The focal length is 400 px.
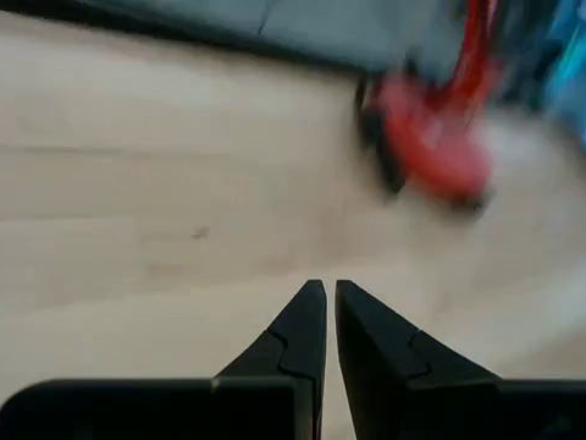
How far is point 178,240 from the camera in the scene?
0.232 metres

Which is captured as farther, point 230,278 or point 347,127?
point 347,127

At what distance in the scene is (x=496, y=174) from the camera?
51.4 cm

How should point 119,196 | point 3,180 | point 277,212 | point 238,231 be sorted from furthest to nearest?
point 277,212, point 238,231, point 119,196, point 3,180

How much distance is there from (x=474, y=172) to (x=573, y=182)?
35.5 centimetres

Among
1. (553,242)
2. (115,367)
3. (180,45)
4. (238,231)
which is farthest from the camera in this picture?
(553,242)

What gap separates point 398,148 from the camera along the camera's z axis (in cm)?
37.4

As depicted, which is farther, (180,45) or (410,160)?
(410,160)

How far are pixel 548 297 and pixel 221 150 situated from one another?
1.177ft

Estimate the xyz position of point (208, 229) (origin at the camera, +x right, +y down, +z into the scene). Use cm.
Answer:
(-5.3, 0.6, 24.7)

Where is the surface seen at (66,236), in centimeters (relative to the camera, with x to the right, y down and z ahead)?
(-11.6, 0.8, 20.0)

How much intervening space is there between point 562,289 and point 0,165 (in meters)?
0.508

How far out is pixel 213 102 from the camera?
0.318 meters

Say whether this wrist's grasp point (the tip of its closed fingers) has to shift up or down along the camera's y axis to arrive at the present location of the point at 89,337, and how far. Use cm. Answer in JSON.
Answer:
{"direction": "down", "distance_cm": 3.4}

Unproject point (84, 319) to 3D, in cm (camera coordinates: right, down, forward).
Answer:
(-9.8, 4.7, 18.3)

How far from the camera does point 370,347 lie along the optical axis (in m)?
0.073

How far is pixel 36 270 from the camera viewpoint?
18.4 centimetres

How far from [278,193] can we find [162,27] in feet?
0.564

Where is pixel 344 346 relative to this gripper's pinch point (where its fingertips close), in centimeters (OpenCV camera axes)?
(0.3, 0.9, -1.7)

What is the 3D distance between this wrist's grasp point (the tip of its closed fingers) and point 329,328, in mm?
146

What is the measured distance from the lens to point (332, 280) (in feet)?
0.899

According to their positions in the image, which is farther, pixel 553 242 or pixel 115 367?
pixel 553 242

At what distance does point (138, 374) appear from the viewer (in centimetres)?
18.1

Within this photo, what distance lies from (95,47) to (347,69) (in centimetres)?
26.8

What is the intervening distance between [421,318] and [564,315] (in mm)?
207

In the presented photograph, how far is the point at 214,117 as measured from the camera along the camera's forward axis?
30.8 centimetres

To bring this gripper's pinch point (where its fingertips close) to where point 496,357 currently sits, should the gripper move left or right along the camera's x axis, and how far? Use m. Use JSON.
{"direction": "right", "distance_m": 0.152}
